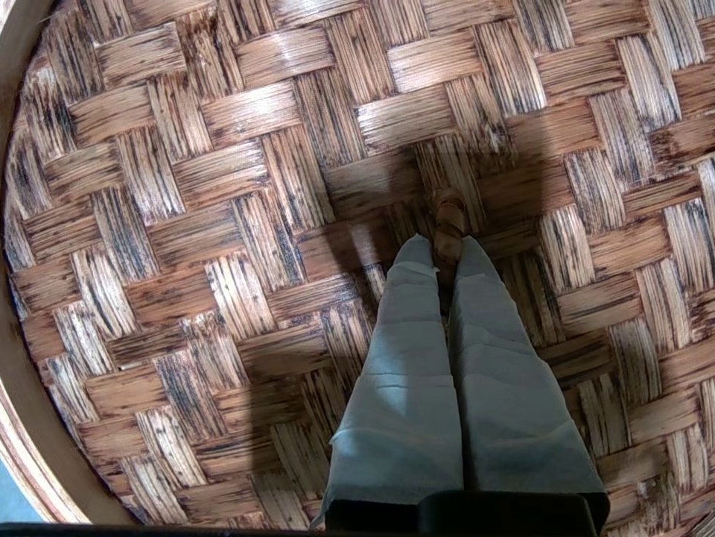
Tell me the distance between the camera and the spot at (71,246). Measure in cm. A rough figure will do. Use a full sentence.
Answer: Measured from the camera, the spot at (71,246) is 15 cm away.
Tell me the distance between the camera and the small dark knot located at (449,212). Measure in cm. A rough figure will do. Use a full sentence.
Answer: Measured from the camera, the small dark knot located at (449,212) is 13 cm away.
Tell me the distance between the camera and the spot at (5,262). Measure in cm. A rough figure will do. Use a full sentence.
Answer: Measured from the camera, the spot at (5,262) is 15 cm away.
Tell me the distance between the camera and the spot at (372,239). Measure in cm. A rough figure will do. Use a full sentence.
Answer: Measured from the camera, the spot at (372,239) is 14 cm away.
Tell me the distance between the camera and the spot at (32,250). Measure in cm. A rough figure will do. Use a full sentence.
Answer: Measured from the camera, the spot at (32,250) is 15 cm away.
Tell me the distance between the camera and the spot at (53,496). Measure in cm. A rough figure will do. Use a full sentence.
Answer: Measured from the camera, the spot at (53,496) is 14 cm away.
